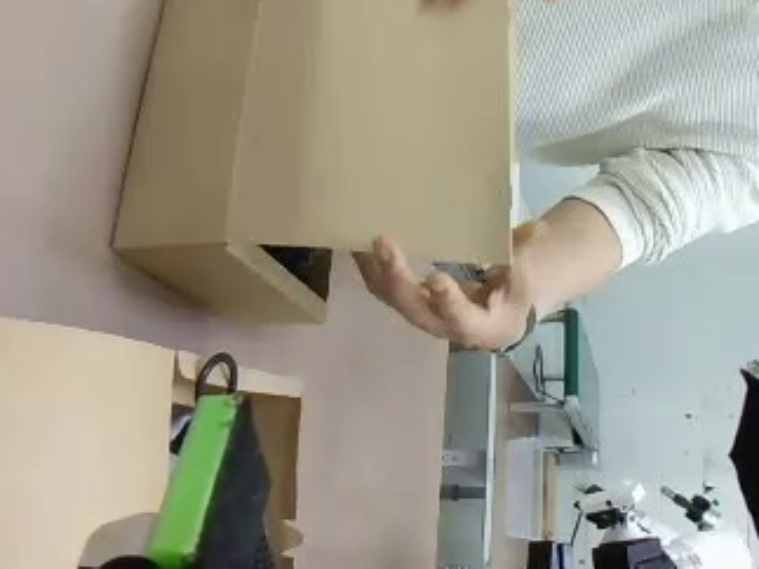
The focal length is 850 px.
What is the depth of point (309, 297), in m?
0.637
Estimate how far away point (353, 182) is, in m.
0.559
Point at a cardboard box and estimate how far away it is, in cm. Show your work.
Location: (325, 111)
Endpoints: (138, 124), (511, 133)
Apparent span = √((511 - 138)² + (133 - 124)²) = 373 px
Actual span ≈ 26.2 cm
Distance = focal length · actual span / apparent span = 850 · 26.2 / 373 = 59.7 cm
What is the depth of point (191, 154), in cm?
53.7
